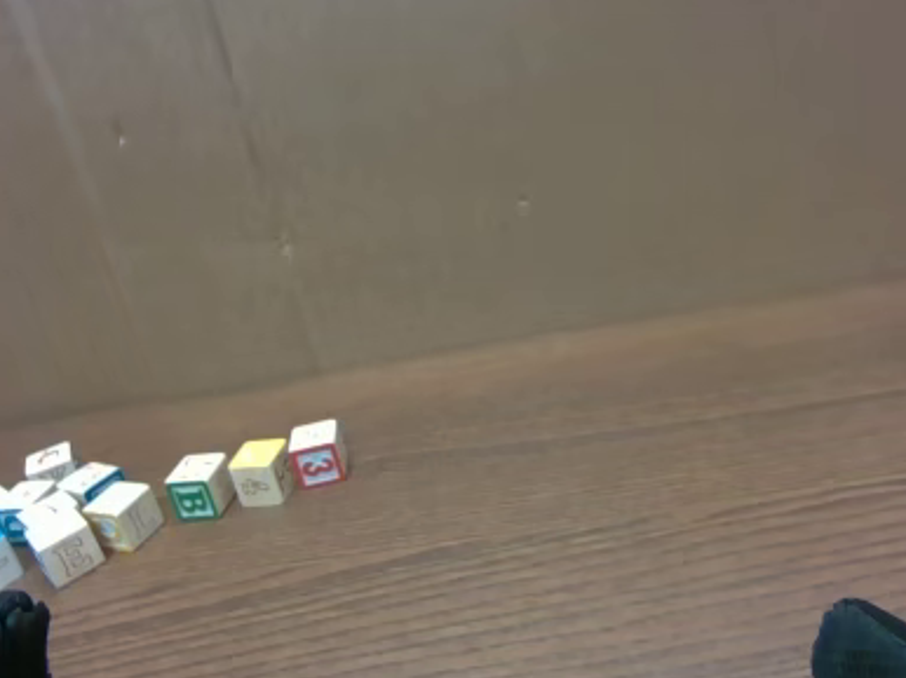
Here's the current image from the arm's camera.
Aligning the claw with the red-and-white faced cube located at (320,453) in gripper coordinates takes 3.3 inches left and 7.3 inches down.
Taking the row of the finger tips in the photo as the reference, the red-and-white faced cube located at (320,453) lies above it.
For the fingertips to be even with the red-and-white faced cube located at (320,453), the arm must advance 13.3 inches.
